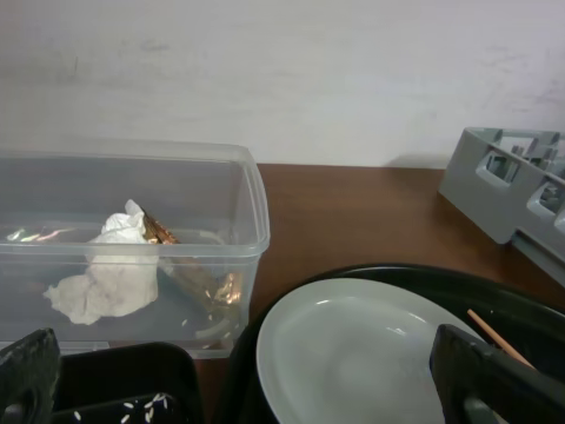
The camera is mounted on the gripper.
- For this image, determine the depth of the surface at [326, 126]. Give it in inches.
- The surface at [326, 126] sits about 24.8 in away.
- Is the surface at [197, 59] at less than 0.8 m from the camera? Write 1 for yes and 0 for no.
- 1
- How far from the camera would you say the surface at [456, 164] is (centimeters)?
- 59.5 cm or so.
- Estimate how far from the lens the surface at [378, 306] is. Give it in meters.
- 0.352 m from the camera.
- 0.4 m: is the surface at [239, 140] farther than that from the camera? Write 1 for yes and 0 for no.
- 1
